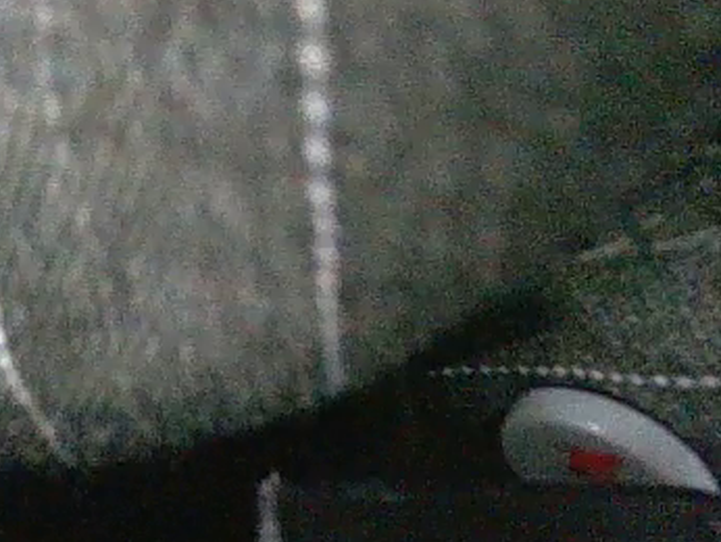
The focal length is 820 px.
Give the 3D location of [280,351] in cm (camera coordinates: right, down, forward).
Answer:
(-0.8, 0.7, 7.6)

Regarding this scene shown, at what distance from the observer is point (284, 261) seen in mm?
70

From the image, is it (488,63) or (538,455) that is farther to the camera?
(538,455)

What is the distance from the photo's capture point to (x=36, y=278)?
6.1 centimetres

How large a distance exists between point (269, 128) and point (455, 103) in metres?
0.014

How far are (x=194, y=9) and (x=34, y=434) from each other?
39mm

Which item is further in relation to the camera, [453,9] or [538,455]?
[538,455]

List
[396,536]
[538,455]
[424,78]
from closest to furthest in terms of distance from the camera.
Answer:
[396,536] < [424,78] < [538,455]

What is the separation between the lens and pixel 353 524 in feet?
0.132

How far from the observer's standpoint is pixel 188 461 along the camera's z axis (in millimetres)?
76

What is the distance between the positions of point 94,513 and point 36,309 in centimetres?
2.2

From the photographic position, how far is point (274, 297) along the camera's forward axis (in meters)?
0.072

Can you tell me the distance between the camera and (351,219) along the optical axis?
6.8 centimetres

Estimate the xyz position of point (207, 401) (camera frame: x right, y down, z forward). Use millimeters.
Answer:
(-14, 12, 73)

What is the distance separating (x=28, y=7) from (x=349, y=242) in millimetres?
32

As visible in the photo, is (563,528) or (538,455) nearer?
(563,528)

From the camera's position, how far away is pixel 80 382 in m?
0.068

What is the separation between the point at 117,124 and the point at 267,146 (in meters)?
0.011

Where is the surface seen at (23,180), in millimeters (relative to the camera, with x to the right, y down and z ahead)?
(-24, -6, 56)

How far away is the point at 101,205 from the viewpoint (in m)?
0.063

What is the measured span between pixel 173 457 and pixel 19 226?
0.028 m

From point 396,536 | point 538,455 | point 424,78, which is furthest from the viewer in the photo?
point 538,455

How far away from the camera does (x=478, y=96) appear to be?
62 mm
